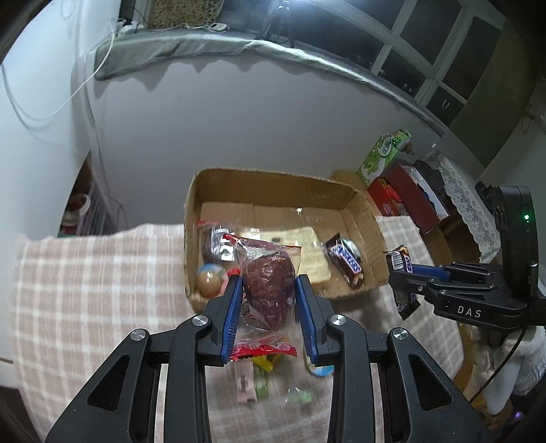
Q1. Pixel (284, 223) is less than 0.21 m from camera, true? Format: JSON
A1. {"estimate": false}

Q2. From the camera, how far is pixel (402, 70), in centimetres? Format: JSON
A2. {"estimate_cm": 112.0}

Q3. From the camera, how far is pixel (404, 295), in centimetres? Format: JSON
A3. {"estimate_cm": 17.3}

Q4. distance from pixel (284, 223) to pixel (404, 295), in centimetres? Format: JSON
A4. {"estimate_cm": 19.8}

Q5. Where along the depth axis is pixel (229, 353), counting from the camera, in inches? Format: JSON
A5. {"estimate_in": 2.7}

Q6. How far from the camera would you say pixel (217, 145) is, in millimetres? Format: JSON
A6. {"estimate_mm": 638}

